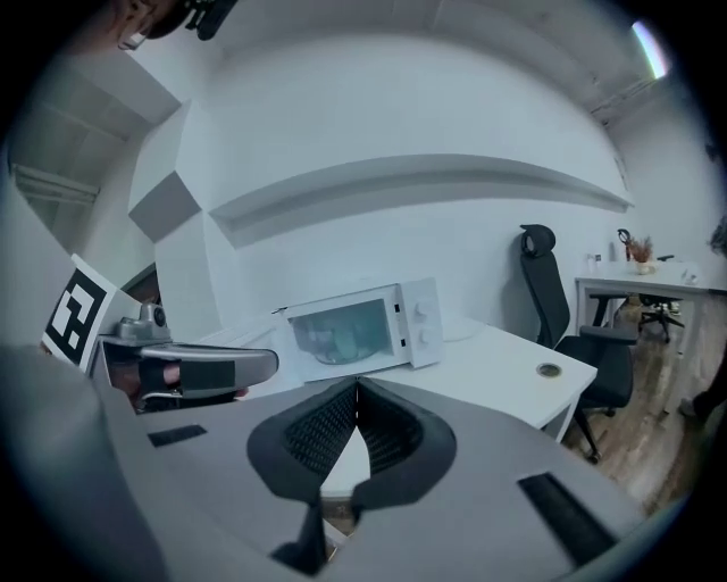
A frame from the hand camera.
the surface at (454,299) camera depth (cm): 75
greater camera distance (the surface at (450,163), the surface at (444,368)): surface at (450,163)
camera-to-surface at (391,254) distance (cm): 73
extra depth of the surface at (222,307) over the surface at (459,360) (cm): 13
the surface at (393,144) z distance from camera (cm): 53
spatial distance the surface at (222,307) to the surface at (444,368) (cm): 80
